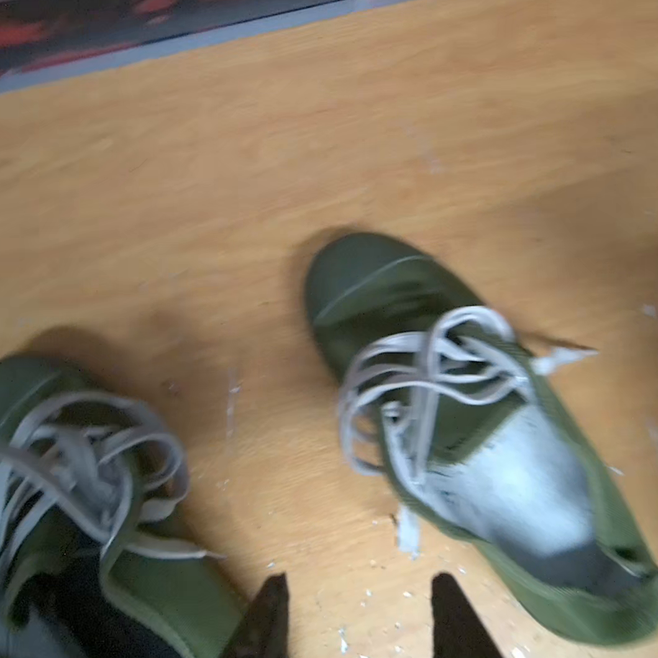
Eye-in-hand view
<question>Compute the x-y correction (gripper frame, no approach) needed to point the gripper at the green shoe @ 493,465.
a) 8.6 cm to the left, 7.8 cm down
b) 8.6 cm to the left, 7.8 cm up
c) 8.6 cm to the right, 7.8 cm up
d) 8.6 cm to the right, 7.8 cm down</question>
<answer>d</answer>
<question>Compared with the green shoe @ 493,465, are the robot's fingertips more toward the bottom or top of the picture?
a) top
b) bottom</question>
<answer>b</answer>
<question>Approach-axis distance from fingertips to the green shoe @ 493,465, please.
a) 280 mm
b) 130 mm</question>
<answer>b</answer>
